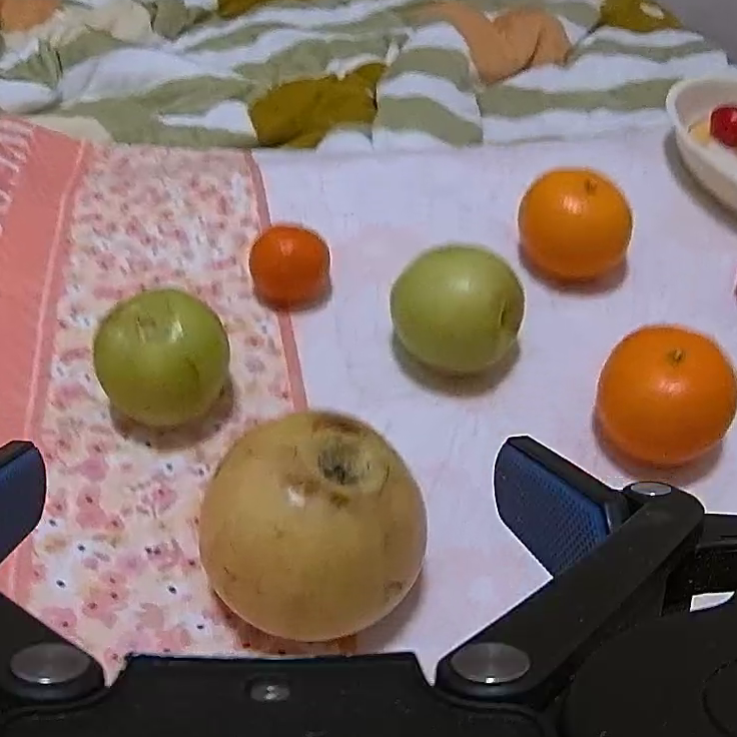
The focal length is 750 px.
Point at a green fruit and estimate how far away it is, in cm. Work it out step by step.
Position in the image: (161, 350)
Endpoints: (132, 296), (194, 419)
Size in the image = sqrt((194 - 132)^2 + (419 - 296)^2) = 138 px
Real size: about 5.2 cm
Depth = focal length * real size / size in the image = 750 * 5.2 / 138 = 28.3 cm
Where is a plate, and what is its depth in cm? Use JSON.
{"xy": [723, 174], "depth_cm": 36.7}
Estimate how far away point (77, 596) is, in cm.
23.6
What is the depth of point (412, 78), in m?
0.840
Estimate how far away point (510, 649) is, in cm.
6.3
